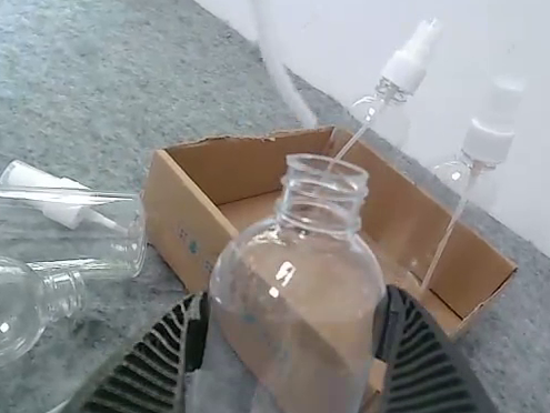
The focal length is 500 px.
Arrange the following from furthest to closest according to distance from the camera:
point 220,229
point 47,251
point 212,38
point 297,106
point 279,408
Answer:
point 212,38 > point 297,106 > point 47,251 > point 220,229 > point 279,408

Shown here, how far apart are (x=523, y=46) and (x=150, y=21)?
36.1 cm

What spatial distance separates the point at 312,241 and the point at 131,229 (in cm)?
19.0

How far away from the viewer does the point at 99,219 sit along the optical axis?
282 millimetres

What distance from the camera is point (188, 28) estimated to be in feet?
1.799

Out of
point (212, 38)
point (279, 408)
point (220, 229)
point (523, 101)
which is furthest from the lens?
point (212, 38)

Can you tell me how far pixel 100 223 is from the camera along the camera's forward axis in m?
0.280

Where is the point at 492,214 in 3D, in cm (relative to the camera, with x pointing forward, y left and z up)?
(45.4, -20.1, -0.8)

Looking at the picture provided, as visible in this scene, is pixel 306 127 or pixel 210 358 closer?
pixel 210 358

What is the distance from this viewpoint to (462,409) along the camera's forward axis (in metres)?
0.083

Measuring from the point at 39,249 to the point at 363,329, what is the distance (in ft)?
0.636

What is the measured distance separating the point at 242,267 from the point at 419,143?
40.4 cm

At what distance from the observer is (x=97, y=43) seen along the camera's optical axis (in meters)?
0.447

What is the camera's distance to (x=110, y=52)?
44.2 centimetres

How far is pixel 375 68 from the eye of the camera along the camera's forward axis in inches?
19.45

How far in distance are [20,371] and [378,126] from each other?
0.217 meters

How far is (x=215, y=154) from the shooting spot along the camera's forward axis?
0.286 metres

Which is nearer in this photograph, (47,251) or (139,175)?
(47,251)

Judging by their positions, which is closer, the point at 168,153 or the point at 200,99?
the point at 168,153

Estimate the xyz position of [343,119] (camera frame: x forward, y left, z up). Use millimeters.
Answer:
(504, -70, 89)

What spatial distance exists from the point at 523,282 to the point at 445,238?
13.3cm

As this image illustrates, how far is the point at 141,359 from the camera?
0.098 meters

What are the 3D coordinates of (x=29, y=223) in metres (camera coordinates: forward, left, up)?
(0.264, 0.125, -0.009)
